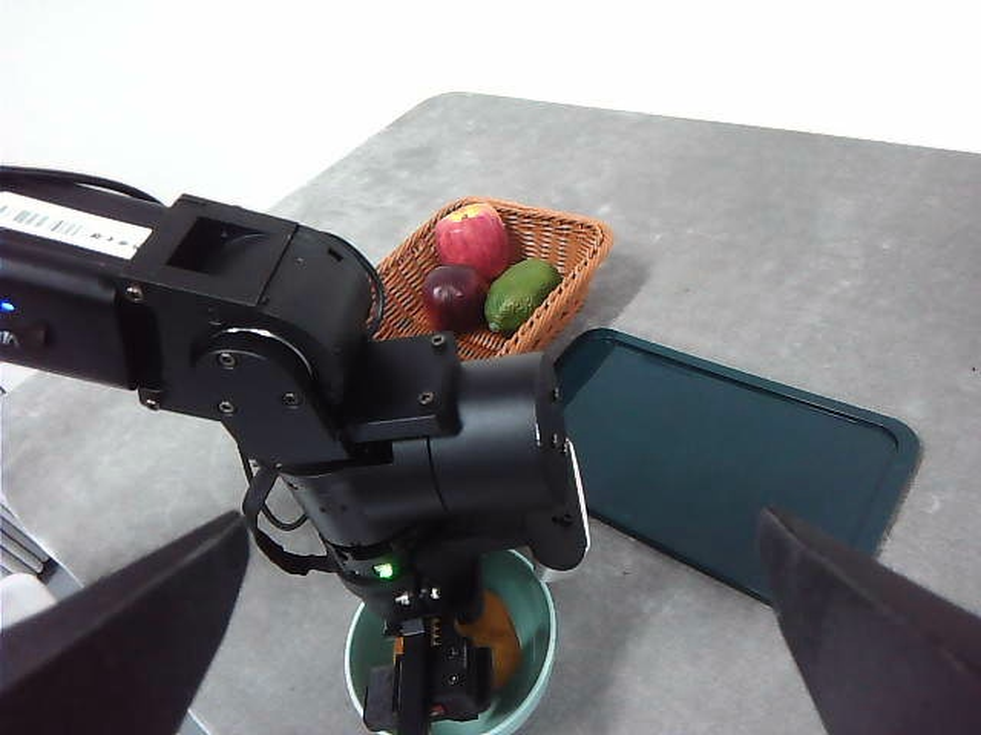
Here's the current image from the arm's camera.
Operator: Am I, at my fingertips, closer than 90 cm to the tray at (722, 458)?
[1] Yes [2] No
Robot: 1
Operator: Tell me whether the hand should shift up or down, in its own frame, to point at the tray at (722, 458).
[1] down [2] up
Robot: 1
